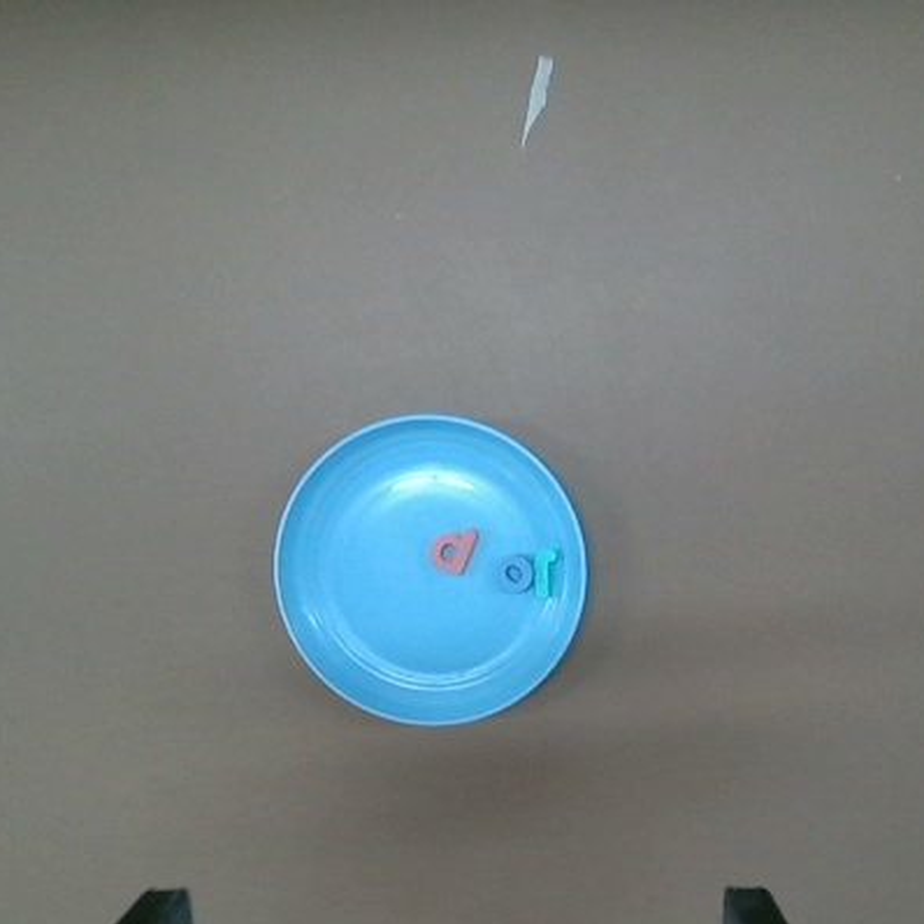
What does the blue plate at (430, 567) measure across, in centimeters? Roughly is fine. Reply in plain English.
Side to side, the width of the blue plate at (430, 567) is about 20 centimeters.

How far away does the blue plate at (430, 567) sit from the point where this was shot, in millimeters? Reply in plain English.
Measured from the camera, the blue plate at (430, 567) is 580 millimeters away.

